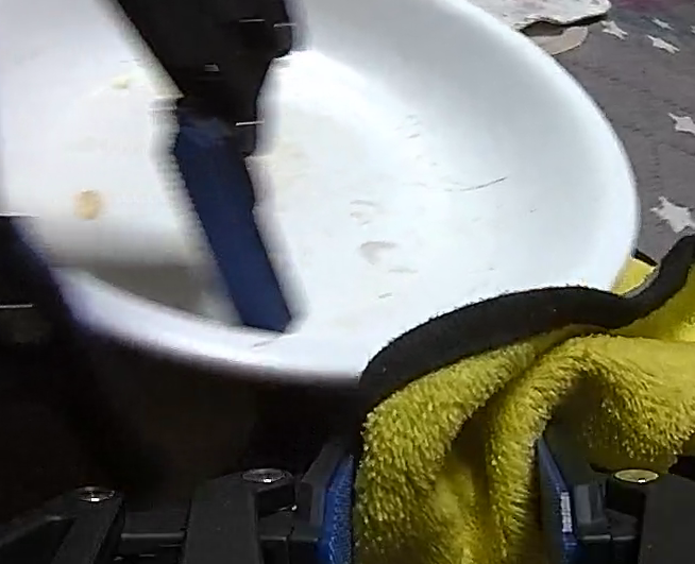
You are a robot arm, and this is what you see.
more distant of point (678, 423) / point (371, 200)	Point (371, 200)
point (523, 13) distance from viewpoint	17 inches
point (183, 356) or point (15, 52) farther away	Point (15, 52)
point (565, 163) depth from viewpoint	9 inches
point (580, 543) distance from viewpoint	4 inches
